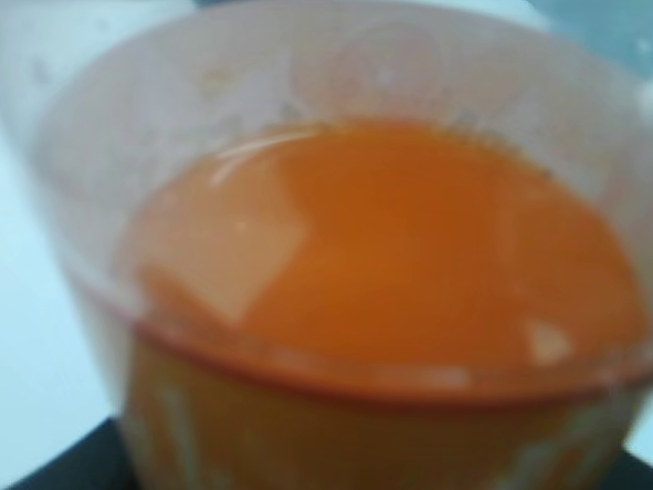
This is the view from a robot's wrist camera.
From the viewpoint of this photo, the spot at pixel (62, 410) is 0.194 meters away.
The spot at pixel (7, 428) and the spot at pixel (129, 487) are 0.145 meters apart.
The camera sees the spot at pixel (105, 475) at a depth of 0.074 meters.
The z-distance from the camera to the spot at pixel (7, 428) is 0.190 meters.
